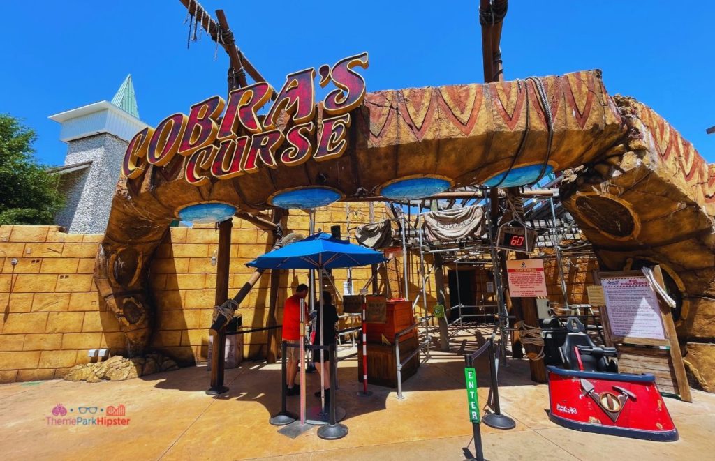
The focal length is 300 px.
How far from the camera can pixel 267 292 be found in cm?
795

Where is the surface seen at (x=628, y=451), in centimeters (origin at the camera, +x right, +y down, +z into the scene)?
(274, 224, 301)

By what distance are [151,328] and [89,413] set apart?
2.78 metres

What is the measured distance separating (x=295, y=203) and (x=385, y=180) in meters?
1.64

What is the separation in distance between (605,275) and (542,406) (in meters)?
2.37

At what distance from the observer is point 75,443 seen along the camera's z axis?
3.71 m

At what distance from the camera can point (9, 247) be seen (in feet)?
23.5

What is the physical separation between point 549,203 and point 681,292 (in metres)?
3.89

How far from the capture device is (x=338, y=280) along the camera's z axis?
9.60m

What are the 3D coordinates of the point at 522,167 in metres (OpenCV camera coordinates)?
(2.51, -0.96, 4.52)

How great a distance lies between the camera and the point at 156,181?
5246mm

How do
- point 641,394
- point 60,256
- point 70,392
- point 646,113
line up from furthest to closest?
1. point 60,256
2. point 70,392
3. point 646,113
4. point 641,394

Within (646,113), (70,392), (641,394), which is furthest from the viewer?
(70,392)

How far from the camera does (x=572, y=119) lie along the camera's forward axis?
4.17m

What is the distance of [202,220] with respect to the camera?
5.76 meters

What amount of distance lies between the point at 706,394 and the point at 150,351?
1067 centimetres

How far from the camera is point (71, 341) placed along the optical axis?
7.02 m

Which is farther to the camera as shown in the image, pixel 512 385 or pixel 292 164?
pixel 512 385

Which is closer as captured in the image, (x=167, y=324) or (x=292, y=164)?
(x=292, y=164)

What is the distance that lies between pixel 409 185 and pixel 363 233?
4.33 m

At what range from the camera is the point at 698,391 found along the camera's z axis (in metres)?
4.61

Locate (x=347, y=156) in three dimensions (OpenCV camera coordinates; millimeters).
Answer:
(-151, -1107, 4453)
